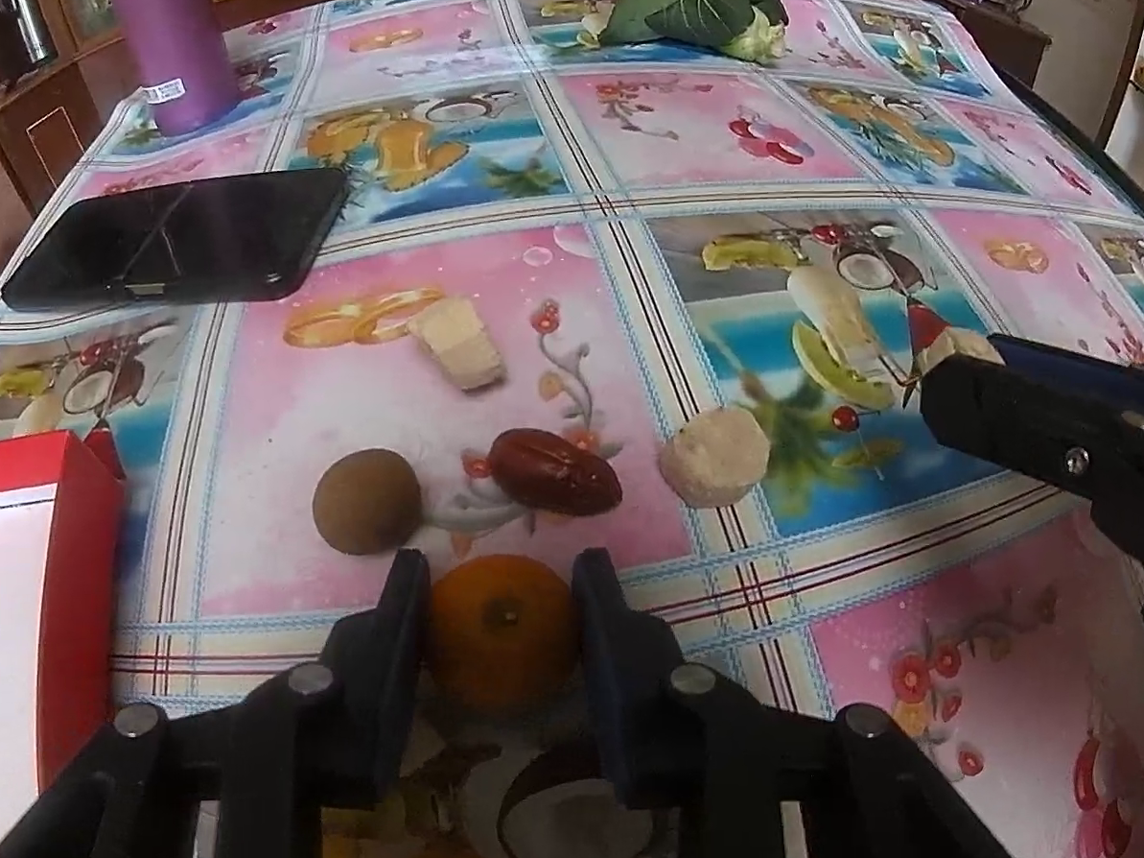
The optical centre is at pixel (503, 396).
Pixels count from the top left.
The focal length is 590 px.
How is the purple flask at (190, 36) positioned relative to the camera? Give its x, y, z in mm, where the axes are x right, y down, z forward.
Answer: [-191, -234, 273]
